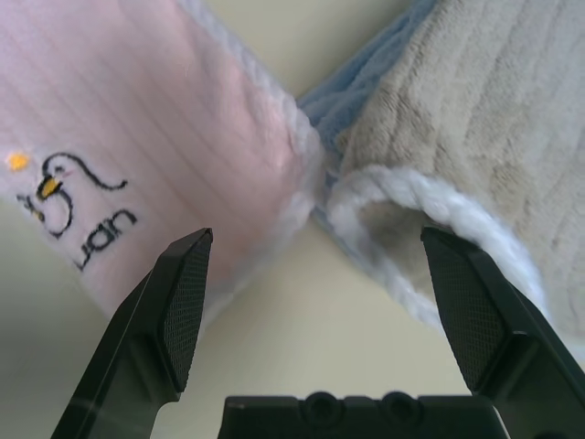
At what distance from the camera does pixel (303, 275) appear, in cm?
Pixel (303, 275) sits about 19.0 cm away.

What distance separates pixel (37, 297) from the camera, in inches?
6.2 in, roughly.

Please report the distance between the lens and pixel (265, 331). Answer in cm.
Estimated at 18.2 cm.

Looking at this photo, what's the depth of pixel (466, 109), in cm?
About 12.7 cm.

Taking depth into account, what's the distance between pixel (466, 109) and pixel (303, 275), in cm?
Roughly 10.8 cm in a straight line.

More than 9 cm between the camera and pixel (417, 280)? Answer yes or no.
yes

